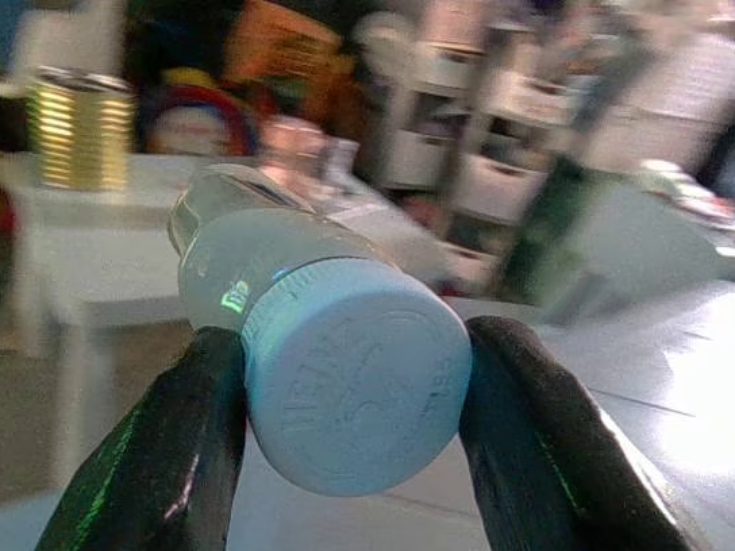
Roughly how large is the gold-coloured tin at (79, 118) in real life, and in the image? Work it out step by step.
Actual span ~ 19.5 cm
Opposite edges: (76, 189), (82, 72)
Span in the image = sqrt((82 - 76)**2 + (189 - 72)**2) = 117 px
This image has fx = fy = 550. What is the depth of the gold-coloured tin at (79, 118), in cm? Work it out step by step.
Depth = focal length * actual span / span in the image = 550 * 19.5 / 117 = 91.7 cm
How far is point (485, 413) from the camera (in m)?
0.09
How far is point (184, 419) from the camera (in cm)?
7.1
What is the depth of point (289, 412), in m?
0.09
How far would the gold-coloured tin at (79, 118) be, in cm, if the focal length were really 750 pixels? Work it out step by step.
Depth = focal length * actual span / span in the image = 750 * 19.5 / 117 = 125.0 cm
